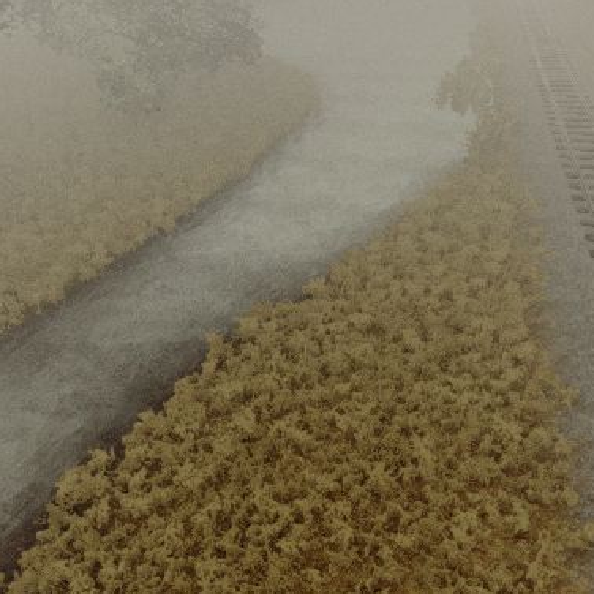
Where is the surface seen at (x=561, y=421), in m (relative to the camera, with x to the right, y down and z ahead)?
(5.97, 2.81, 11.20)

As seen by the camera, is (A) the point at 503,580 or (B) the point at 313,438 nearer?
(A) the point at 503,580

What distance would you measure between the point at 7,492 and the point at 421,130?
82.9 feet

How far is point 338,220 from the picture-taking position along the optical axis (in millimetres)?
20257

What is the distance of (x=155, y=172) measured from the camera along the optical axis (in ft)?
79.3

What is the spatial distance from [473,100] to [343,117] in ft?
23.9

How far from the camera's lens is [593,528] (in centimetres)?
887

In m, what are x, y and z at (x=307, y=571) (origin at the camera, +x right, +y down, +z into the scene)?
(0.19, 5.16, 9.21)

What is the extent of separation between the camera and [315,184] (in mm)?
23123

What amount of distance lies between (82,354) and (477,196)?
15686mm

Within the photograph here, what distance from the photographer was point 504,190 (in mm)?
20263

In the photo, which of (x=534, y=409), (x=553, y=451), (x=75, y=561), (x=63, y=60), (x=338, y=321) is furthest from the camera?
(x=63, y=60)

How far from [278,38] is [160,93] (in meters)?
21.6

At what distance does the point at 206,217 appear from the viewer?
20.9 metres

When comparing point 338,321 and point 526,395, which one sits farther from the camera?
point 338,321

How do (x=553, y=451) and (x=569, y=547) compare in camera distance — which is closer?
(x=569, y=547)

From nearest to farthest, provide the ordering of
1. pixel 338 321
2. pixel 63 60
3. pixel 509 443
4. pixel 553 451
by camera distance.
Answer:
1. pixel 553 451
2. pixel 509 443
3. pixel 338 321
4. pixel 63 60
